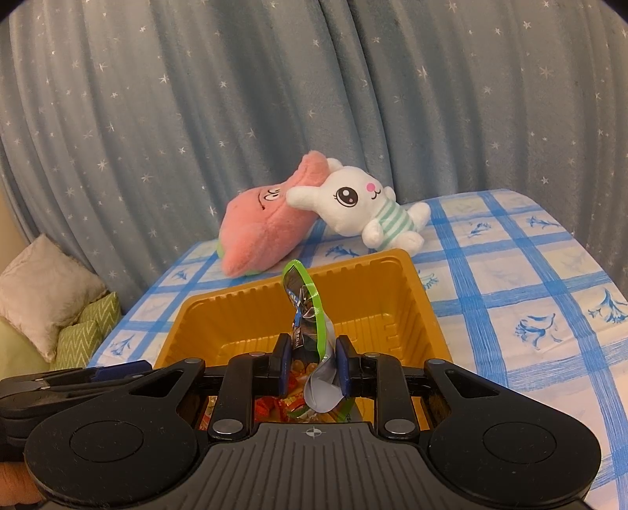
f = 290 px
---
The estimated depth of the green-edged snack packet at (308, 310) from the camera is 15 centimeters.
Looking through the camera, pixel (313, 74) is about 46 centimeters away.
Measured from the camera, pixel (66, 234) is 89 centimeters away.
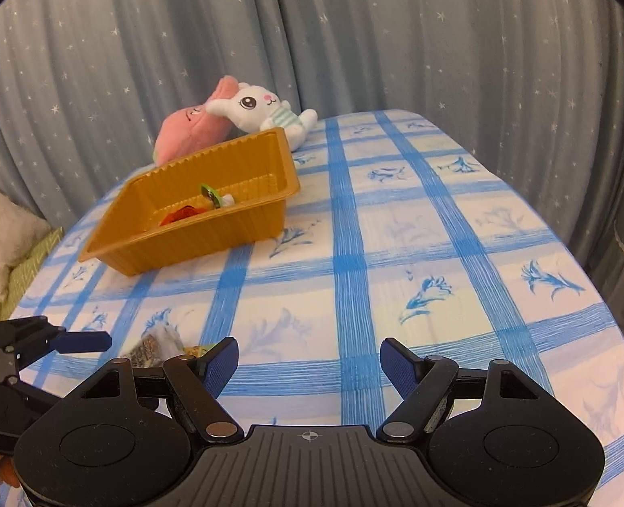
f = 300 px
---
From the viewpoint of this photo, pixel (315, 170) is 44 centimeters away.
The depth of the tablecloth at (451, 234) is 28 centimeters.
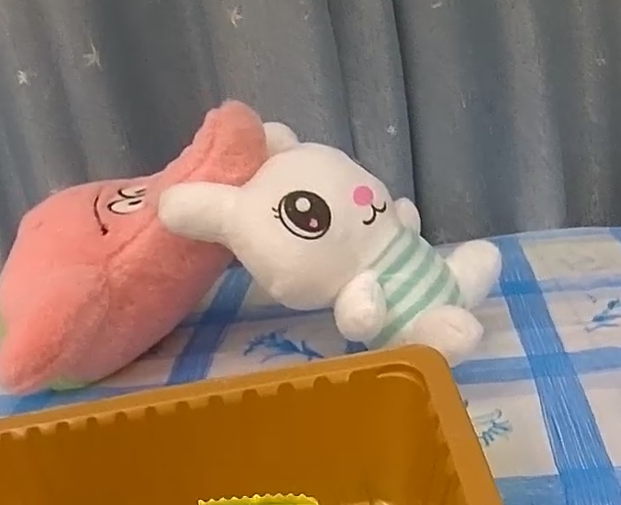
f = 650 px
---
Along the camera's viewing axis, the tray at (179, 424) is 28 centimeters out.
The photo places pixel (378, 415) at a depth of 28 centimeters.
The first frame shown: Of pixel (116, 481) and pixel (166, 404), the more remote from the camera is pixel (166, 404).
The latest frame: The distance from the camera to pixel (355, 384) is 28 centimeters.
